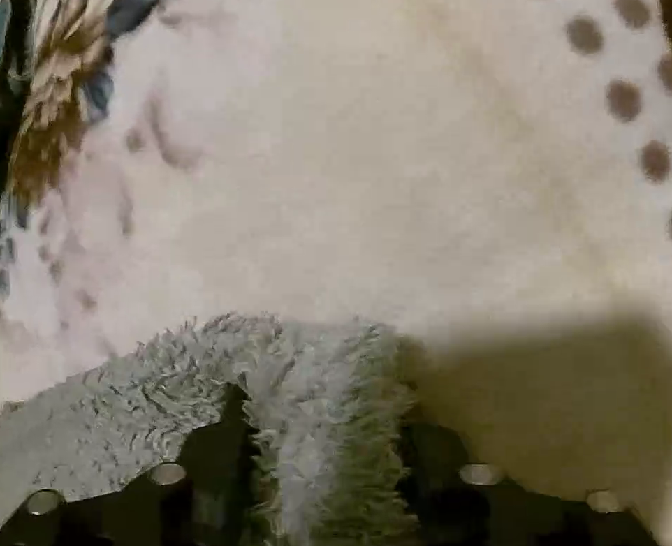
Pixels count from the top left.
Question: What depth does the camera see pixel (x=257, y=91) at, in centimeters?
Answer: 12.6 cm

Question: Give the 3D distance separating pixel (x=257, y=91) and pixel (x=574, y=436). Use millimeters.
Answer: 135 mm

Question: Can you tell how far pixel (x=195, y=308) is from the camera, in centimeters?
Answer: 14.6 cm

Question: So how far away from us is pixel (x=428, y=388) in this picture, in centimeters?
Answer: 10.9 cm

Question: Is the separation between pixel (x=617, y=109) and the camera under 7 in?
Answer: yes

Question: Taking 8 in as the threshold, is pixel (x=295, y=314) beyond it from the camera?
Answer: no

